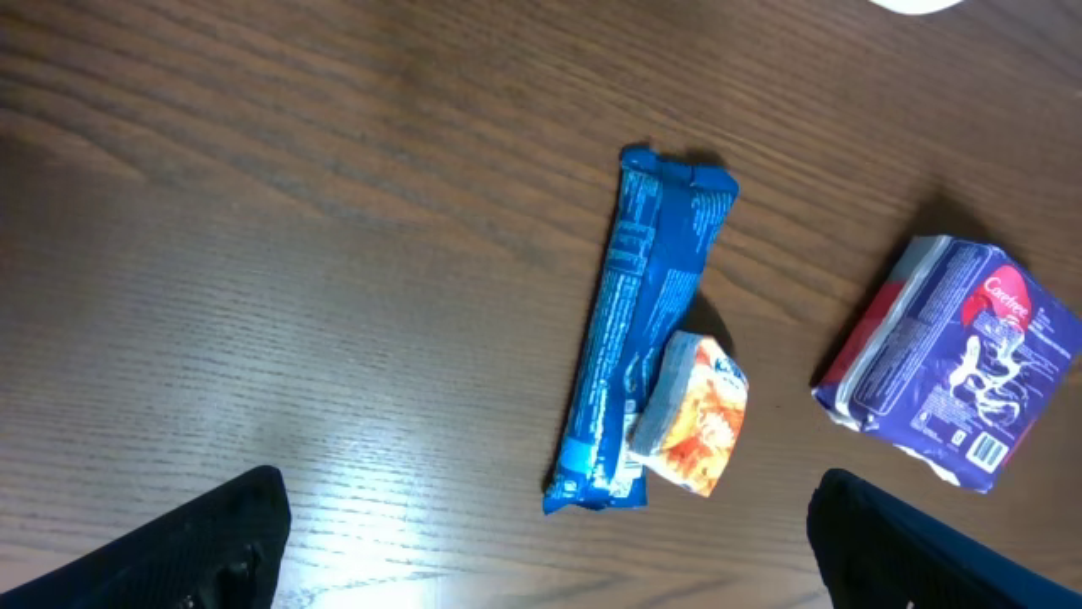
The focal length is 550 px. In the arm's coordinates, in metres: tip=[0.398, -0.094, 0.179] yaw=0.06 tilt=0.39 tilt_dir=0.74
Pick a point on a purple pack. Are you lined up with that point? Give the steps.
Purple pack: pixel (949, 371)
Where the gripper would land: (426, 296)
Gap right in the picture ≈ 0.288 m
Gap up in the picture ≈ -0.046 m
Picture right, in the arm's axes = (cos(yaw), sin(yaw)) = (cos(0.06), sin(0.06)) = (0.998, 0.060)
Picture up, in the arm's axes = (-sin(yaw), cos(yaw)) = (-0.060, 0.998)
Move = gap right × picture right + gap up × picture up = 0.288 × (0.998, 0.060) + (-0.046) × (-0.060, 0.998) = (0.290, -0.029) m
Target = tip + move = (0.398, -0.094) + (0.290, -0.029) = (0.688, -0.123) m
Length of the move = √(0.290² + (-0.029)²) = 0.291 m
Lined up (within 0.02 m)? 0.291 ≥ 0.02, so no
